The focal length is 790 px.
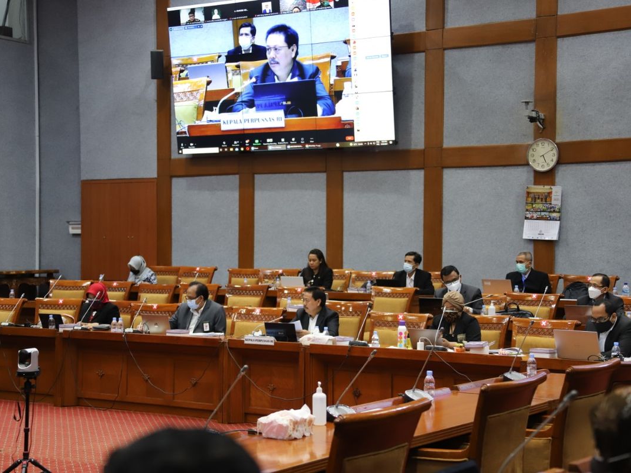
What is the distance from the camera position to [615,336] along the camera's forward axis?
20.4 ft

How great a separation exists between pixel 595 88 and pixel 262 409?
6623 mm

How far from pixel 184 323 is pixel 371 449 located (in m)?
5.24

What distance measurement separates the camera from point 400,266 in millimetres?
11705

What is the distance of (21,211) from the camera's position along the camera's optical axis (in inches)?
564

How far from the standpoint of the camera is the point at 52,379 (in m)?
7.64

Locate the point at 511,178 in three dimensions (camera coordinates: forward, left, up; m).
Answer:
(10.91, -2.73, 0.80)

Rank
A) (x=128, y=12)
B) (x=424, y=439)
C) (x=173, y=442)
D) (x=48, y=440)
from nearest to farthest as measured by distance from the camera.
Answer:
(x=173, y=442) < (x=424, y=439) < (x=48, y=440) < (x=128, y=12)

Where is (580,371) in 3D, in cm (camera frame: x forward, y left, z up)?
(343, -116, -59)

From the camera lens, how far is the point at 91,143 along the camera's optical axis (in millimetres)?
14040

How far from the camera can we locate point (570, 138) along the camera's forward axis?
415 inches

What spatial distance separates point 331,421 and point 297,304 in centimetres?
483

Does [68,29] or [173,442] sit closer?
[173,442]

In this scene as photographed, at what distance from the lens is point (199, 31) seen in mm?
12475

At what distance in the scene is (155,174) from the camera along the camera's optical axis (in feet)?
44.2

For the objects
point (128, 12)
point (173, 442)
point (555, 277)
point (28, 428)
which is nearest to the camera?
point (173, 442)

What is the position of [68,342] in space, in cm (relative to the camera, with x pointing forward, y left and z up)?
(753, 235, -101)

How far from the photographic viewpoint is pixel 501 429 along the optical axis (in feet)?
10.7

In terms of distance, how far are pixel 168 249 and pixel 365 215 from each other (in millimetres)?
3609

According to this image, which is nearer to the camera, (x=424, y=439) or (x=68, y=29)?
(x=424, y=439)

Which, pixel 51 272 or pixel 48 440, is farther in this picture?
pixel 51 272

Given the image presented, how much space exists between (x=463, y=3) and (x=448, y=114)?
159cm

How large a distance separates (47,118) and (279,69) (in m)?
5.21
